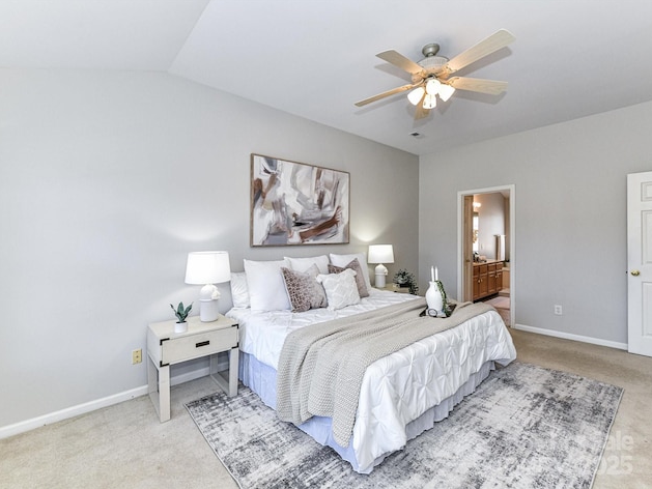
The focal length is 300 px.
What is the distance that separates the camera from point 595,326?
3757mm

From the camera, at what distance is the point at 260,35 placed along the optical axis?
217cm

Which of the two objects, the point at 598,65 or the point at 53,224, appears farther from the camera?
the point at 598,65

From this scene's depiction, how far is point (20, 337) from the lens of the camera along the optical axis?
2.08 m

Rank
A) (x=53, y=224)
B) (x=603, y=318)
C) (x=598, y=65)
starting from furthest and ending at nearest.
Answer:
(x=603, y=318) > (x=598, y=65) > (x=53, y=224)

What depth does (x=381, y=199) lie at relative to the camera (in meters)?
4.76

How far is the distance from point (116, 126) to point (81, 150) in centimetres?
32

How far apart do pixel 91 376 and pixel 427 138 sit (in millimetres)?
4700

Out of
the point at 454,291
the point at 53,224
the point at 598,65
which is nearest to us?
the point at 53,224

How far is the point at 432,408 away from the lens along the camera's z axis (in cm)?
211

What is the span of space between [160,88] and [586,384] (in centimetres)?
455

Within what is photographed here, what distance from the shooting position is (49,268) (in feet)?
7.11

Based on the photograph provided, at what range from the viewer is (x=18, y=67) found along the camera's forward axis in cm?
203

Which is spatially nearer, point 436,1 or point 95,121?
point 436,1

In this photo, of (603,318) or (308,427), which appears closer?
(308,427)

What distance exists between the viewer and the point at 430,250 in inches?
210

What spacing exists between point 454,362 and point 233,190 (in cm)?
251

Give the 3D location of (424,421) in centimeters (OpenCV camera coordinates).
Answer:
(66, 118, 204)

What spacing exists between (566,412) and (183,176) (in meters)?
3.65

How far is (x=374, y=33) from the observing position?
2142mm

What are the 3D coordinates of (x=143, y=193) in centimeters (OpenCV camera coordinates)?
(-154, -43, 256)

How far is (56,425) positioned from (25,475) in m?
0.53

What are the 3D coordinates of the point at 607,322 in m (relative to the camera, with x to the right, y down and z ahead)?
(3.40, 0.94, 3.67)
